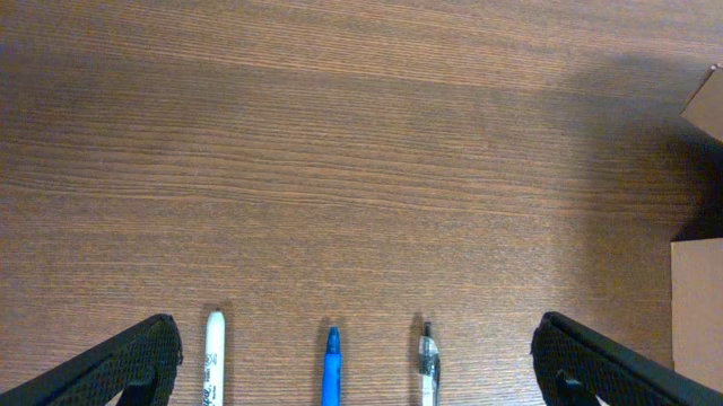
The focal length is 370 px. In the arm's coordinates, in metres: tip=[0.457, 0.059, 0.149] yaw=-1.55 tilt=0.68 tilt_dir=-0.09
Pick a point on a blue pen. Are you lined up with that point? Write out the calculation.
Blue pen: pixel (332, 359)
Where the gripper would land if it went straight down: (339, 304)
Gap right in the picture ≈ -0.005 m
Gap up in the picture ≈ -0.033 m
Picture right, in the arm's axes = (cos(yaw), sin(yaw)) = (cos(-1.55), sin(-1.55)) = (0.021, -1.000)
Picture up, in the arm's axes = (-sin(yaw), cos(yaw)) = (1.000, 0.021)
Move = gap right · picture right + gap up · picture up = -0.005 · (0.021, -1.000) + (-0.033) · (1.000, 0.021) = (-0.033, 0.004) m
Target = tip + move = (0.457, 0.059) + (-0.033, 0.004) = (0.424, 0.063) m
Distance to move = √((-0.033)² + 0.004²) = 0.033 m
Lined up (within 0.02 m)? 0.033 ≥ 0.02, so no
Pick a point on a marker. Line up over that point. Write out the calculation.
Marker: pixel (217, 323)
Where the gripper would land if it went straight down: (339, 304)
Gap right in the picture ≈ -0.078 m
Gap up in the picture ≈ -0.011 m
Picture right, in the arm's axes = (cos(yaw), sin(yaw)) = (cos(-1.55), sin(-1.55)) = (0.021, -1.000)
Picture up, in the arm's axes = (-sin(yaw), cos(yaw)) = (1.000, 0.021)
Move = gap right · picture right + gap up · picture up = -0.078 · (0.021, -1.000) + (-0.011) · (1.000, 0.021) = (-0.013, 0.078) m
Target = tip + move = (0.457, 0.059) + (-0.013, 0.078) = (0.444, 0.137) m
Distance to move = √((-0.013)² + 0.078²) = 0.079 m
Lined up before moving (within 0.02 m)? 0.079 ≥ 0.02, so no
